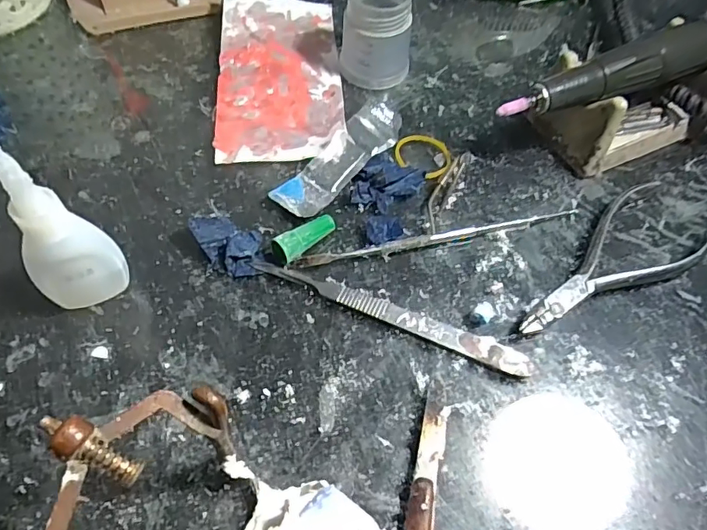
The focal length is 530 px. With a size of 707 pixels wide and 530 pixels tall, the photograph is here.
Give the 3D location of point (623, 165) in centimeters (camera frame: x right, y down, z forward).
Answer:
(15.7, -5.8, 30.7)

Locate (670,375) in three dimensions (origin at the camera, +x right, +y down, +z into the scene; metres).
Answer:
(0.143, 0.050, 0.238)

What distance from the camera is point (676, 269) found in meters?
0.26

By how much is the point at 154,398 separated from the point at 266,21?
0.28 m

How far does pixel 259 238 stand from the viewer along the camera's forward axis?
0.26 meters

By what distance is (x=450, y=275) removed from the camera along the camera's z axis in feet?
0.85

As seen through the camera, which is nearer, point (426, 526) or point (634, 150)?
point (426, 526)

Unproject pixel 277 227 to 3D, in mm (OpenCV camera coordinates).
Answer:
(-39, -19, 269)

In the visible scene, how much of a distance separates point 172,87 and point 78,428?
232 millimetres

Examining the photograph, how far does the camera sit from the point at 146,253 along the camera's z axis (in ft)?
0.85

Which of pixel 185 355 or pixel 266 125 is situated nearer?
pixel 185 355

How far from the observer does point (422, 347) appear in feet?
0.78

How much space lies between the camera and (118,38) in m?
0.35

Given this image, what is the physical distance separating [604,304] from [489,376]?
2.82 inches

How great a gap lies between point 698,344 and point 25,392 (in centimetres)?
29.9

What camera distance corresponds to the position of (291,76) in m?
0.33

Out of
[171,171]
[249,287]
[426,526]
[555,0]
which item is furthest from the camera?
[555,0]

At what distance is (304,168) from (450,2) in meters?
0.19

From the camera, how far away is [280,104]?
1.039 feet

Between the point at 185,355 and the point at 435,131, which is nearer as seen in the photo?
the point at 185,355

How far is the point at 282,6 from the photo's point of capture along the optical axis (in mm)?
358

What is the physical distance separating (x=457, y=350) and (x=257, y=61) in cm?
22.3

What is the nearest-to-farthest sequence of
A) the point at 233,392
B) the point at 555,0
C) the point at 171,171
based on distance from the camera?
the point at 233,392, the point at 171,171, the point at 555,0
